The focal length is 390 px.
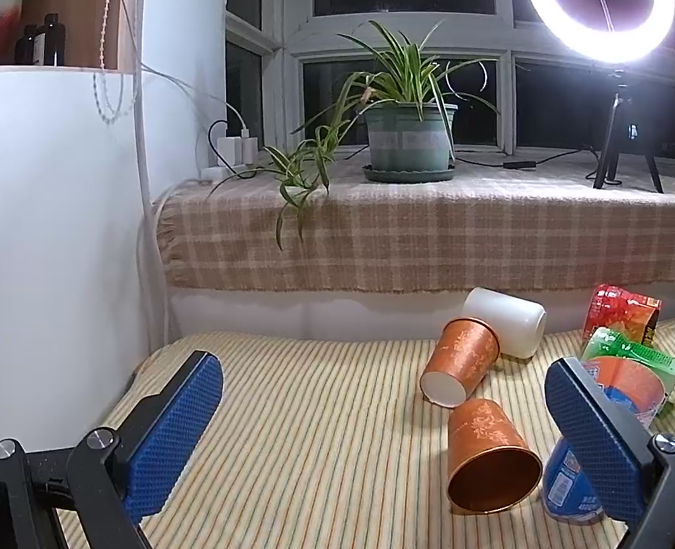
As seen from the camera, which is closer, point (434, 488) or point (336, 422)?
point (434, 488)

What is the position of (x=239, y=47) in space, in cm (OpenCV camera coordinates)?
(-27.7, -59.1, 89.4)

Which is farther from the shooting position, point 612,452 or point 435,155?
point 435,155

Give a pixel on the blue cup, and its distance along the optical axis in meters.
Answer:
[569, 487], 0.211 meters

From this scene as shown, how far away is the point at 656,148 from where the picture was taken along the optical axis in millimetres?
1018

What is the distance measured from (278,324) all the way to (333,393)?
0.579 feet

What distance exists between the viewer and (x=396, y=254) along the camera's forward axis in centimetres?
49.8

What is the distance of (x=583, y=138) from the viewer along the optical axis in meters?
1.063

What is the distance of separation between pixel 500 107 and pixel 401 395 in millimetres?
1018

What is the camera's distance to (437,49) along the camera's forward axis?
40.49 inches

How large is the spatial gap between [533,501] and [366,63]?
3.989 ft

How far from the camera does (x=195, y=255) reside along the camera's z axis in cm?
54.6

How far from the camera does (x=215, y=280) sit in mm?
556

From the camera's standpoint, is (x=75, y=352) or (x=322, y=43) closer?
(x=75, y=352)

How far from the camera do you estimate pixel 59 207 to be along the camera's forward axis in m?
0.367

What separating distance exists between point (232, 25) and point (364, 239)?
2.087ft

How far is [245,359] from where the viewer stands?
49.8 cm

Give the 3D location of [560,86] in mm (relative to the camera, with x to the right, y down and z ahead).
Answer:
(713, -608, 1012)
